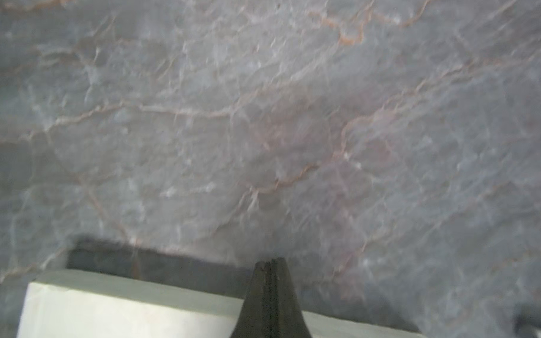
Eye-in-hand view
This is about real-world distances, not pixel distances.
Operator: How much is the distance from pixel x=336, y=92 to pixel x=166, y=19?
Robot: 10.7 centimeters
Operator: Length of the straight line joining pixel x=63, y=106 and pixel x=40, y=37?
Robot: 4.3 centimeters
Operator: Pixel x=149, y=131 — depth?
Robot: 11.0 centimeters
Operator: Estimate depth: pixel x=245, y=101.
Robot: 11.1 centimeters
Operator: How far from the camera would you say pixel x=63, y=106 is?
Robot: 11.2 centimeters
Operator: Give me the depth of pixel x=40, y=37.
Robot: 11.6 centimeters
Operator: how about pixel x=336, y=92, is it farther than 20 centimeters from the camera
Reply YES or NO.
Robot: NO
